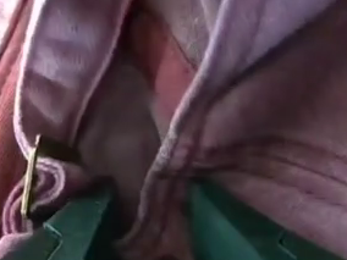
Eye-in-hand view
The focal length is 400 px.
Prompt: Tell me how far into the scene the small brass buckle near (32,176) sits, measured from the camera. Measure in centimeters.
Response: 8.7cm

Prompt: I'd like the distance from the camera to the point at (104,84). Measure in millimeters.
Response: 102mm

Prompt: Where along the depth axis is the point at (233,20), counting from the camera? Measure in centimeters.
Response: 8.9cm

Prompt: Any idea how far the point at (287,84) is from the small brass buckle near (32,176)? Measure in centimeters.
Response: 6.4cm

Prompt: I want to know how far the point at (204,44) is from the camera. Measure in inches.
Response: 3.8in

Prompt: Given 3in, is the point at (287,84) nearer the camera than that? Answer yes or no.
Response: no

